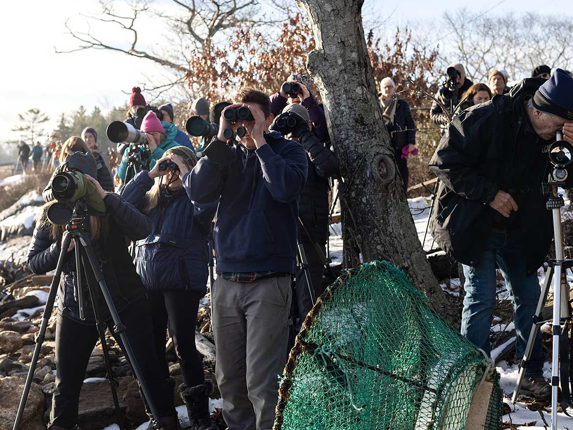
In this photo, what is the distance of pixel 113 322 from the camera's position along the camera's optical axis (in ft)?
14.6

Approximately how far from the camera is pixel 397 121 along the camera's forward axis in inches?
314

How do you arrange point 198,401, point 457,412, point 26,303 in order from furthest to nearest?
point 26,303, point 198,401, point 457,412

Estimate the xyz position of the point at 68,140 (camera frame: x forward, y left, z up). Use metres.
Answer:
(6.28, 1.86, 0.64)

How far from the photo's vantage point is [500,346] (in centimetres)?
519

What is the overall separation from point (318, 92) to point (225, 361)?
7.51ft

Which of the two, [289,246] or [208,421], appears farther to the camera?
[208,421]

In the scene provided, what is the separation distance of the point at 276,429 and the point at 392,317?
2.54 feet

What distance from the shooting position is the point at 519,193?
4111 millimetres

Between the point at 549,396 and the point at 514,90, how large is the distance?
5.55 feet

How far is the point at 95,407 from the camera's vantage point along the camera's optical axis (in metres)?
5.43

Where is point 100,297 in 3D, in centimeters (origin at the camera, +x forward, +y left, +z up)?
(464, 115, -50)

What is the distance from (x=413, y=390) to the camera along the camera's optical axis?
3.27 m

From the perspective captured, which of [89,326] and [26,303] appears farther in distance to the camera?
[26,303]

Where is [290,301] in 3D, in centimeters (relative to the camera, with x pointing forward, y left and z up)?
(406, -2, -46)

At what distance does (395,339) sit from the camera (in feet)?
11.4

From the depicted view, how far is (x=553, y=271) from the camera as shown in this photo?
3.75 meters

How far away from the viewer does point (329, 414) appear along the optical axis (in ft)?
10.5

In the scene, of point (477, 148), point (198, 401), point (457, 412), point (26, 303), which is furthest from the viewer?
point (26, 303)

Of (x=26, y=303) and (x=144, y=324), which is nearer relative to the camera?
(x=144, y=324)

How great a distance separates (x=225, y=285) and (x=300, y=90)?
84.3 inches

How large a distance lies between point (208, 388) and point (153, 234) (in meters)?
1.16

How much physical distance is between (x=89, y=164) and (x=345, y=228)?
72.0 inches
